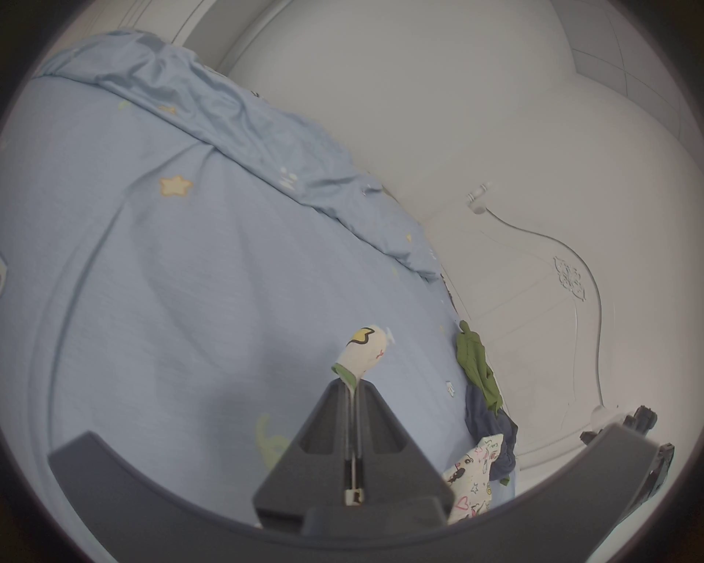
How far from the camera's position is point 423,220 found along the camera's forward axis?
4.050 feet

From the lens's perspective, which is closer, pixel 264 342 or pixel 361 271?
pixel 264 342

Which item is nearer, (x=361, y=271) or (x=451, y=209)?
(x=361, y=271)

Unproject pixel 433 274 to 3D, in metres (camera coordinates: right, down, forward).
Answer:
(0.288, -0.026, 0.639)

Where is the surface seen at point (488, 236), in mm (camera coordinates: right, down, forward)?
(725, -242, 866)

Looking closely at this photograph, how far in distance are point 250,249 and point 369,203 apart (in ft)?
1.054

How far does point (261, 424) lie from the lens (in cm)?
9.9

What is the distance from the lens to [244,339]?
124 millimetres

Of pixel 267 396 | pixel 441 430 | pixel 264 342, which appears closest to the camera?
pixel 267 396

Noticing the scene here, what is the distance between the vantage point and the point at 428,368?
12.41 inches

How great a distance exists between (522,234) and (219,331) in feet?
3.803

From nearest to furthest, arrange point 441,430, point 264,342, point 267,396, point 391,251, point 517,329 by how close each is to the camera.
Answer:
point 267,396, point 264,342, point 441,430, point 391,251, point 517,329

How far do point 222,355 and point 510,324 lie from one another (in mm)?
986

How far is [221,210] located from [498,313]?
3.314 ft

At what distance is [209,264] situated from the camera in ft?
0.428

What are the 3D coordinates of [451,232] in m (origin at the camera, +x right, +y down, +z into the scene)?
(0.591, -0.295, 1.030)

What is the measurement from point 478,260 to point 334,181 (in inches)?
34.23

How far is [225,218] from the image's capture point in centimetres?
16.4

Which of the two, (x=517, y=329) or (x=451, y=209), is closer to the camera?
(x=517, y=329)

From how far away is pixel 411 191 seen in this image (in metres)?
1.466

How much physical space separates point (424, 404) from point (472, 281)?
821 millimetres

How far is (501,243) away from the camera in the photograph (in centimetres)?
80.4

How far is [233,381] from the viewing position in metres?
0.102
